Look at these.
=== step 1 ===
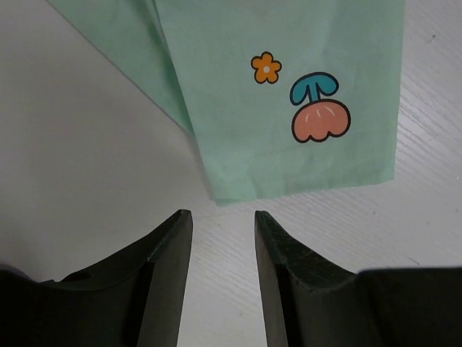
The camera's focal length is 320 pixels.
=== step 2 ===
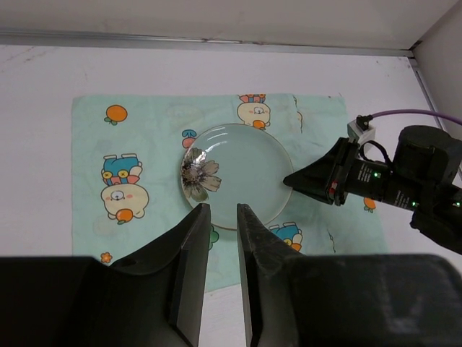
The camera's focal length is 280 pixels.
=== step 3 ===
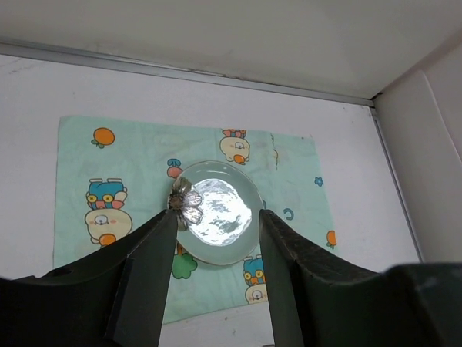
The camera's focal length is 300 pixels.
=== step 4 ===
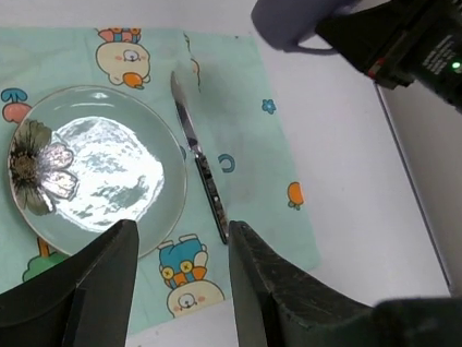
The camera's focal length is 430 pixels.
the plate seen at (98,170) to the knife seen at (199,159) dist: 0.135 m
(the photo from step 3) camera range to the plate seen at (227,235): 0.573 m
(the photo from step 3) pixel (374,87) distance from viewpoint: 0.920 m
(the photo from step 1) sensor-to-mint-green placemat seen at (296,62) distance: 0.180 m
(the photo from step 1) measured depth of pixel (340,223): 0.210 m
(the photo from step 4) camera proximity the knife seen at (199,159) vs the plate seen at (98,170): the plate
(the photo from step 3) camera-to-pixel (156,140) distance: 0.582 m
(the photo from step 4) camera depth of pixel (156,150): 0.512 m
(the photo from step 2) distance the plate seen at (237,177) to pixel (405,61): 0.613 m
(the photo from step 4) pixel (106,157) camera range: 0.474 m
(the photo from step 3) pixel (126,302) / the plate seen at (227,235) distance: 0.505 m
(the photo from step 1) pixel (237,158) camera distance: 0.195 m
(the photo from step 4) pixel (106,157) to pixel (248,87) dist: 0.256 m
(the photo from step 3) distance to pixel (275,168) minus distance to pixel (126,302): 0.607 m
